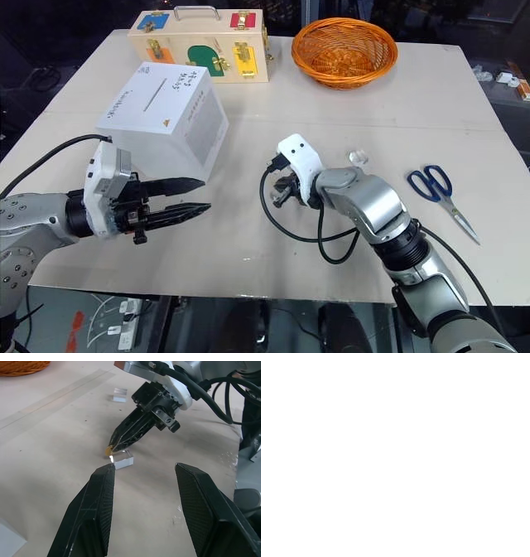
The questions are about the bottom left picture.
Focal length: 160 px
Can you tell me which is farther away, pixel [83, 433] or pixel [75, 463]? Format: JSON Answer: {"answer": "pixel [83, 433]"}
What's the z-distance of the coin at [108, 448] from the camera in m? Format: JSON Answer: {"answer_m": 0.229}
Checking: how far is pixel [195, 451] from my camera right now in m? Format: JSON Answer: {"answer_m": 0.288}
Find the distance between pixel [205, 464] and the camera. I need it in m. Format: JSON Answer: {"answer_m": 0.272}
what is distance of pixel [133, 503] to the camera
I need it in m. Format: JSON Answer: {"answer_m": 0.207}
